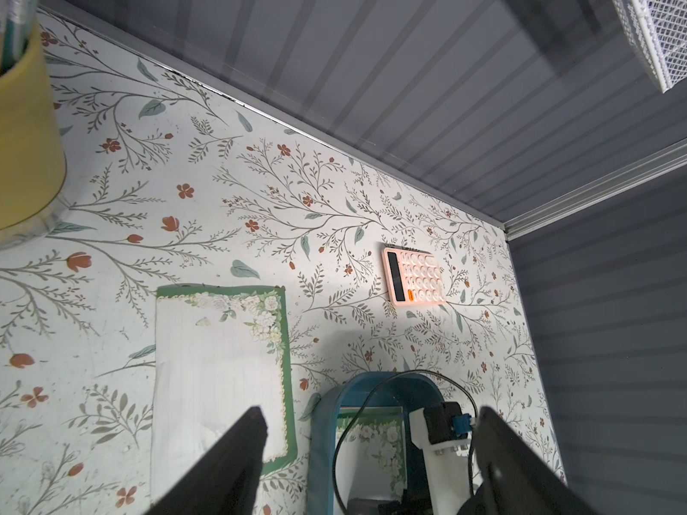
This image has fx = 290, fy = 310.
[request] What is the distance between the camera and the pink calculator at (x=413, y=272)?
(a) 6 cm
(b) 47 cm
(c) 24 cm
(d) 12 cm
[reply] b
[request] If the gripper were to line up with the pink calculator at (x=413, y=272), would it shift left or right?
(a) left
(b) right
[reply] b
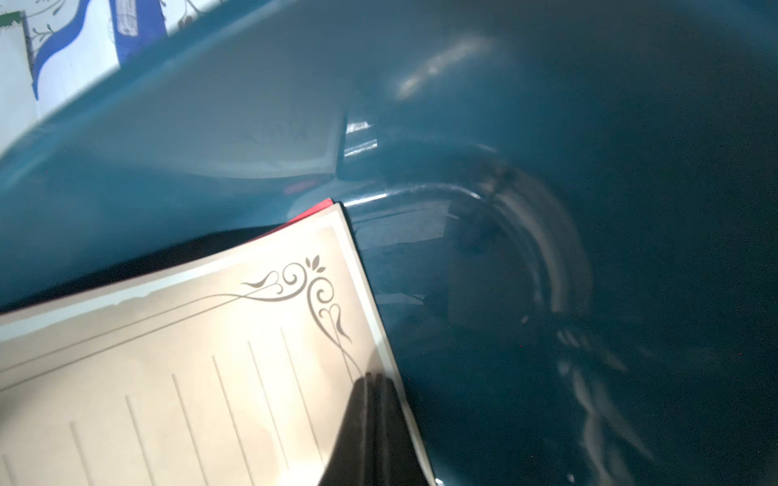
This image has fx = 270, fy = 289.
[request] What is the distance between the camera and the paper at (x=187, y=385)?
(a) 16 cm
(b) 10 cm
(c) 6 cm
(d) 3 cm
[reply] b
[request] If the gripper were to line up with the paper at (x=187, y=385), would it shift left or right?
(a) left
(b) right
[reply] a
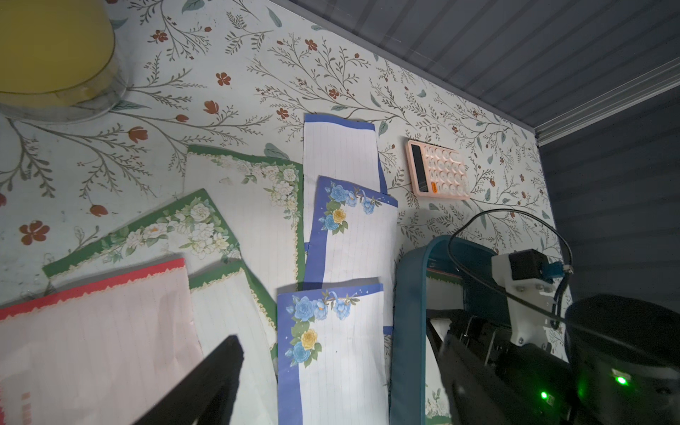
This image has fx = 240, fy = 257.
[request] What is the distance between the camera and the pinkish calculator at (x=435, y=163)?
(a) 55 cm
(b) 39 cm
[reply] b
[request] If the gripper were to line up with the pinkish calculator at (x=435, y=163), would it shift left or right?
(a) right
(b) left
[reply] a
